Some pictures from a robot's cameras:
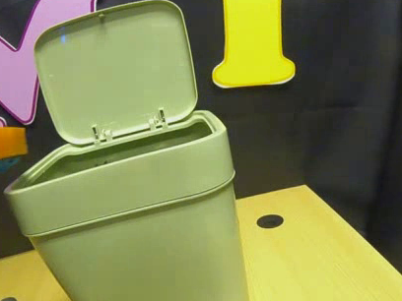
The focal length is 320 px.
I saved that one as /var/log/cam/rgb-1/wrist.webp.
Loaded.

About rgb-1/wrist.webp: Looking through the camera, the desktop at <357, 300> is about 13.4 in away.
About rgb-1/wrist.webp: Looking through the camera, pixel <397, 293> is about 13.0 in away.
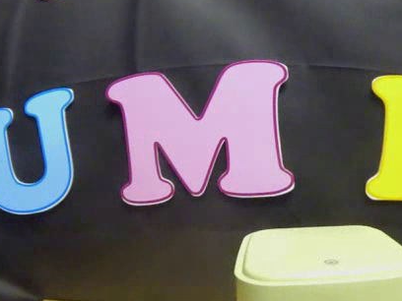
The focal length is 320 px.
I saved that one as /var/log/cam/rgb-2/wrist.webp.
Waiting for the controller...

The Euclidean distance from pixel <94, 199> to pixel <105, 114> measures 8.1 in.
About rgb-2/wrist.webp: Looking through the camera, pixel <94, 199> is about 26.0 in away.
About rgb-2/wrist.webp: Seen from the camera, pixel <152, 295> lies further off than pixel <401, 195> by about 7.0 in.
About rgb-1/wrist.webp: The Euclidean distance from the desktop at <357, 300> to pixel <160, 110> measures 15.2 in.
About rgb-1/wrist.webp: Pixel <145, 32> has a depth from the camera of 14.5 in.
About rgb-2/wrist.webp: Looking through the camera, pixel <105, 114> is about 24.8 in away.
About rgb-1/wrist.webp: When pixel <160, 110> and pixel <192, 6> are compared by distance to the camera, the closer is pixel <160, 110>.
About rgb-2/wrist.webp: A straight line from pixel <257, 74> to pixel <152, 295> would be 25.4 in long.
